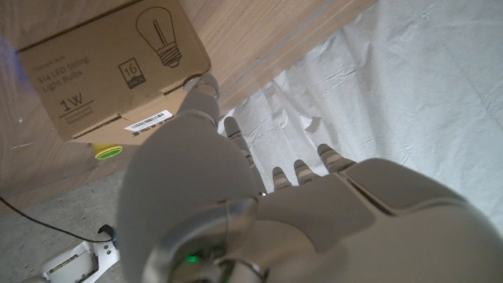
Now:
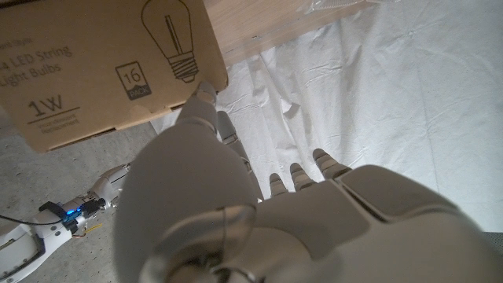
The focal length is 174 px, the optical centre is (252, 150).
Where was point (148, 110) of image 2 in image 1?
[144, 95]
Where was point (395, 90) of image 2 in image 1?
[425, 75]
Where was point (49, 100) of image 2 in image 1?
[73, 97]
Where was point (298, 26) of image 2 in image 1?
[298, 41]
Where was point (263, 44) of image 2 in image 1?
[271, 67]
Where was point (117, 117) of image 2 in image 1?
[120, 105]
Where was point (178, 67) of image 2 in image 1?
[164, 56]
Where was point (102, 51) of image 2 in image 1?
[109, 55]
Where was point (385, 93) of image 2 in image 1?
[414, 82]
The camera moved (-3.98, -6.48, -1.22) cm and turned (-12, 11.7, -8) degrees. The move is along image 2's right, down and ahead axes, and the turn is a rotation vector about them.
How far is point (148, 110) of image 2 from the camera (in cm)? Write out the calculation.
In image 1: (144, 95)
Lens distortion: small
With the camera's turn undone = (144, 95) rotated by (12, -11.7, 8) degrees = (84, 14)
Shift in y = 14 − 110 = -96 px
Pixels from centre = 14 − 150 = -136 px
Depth = (focal length × move down − pixels from centre × move ahead) / shift = (174 × (-6.48) − (-136) × (-1.22)) / (-96) = (-1127.52 − 165.92) / (-96) = -1293.44 / (-96) = 13.5 cm
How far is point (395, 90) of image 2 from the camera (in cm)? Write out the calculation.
In image 1: (425, 75)
Lens distortion: small, but non-square pixels can throw off triangulation
Depth ≈ 54.9 cm
